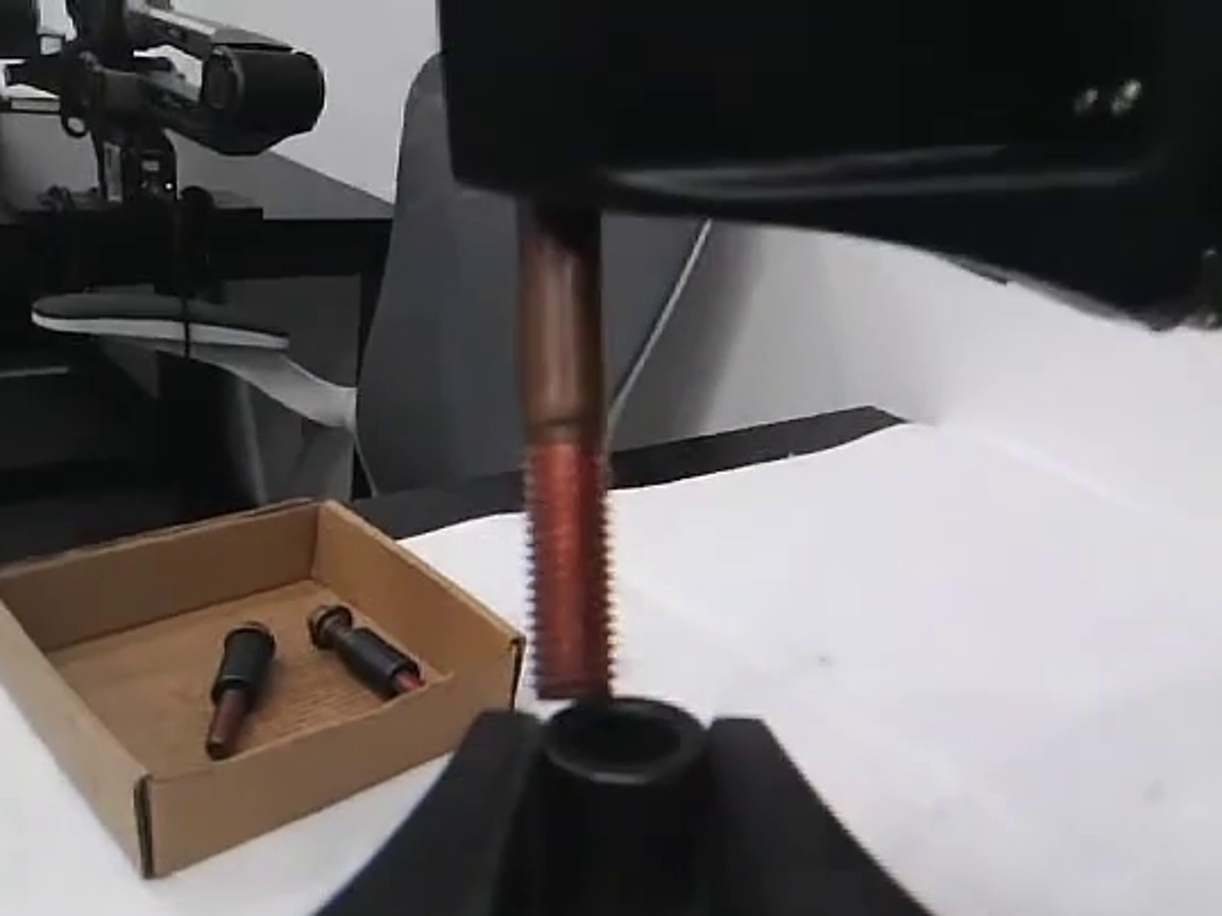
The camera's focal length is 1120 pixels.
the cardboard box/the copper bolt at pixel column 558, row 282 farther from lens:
the cardboard box
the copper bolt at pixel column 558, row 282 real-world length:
4.9 centimetres
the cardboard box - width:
15.5 centimetres
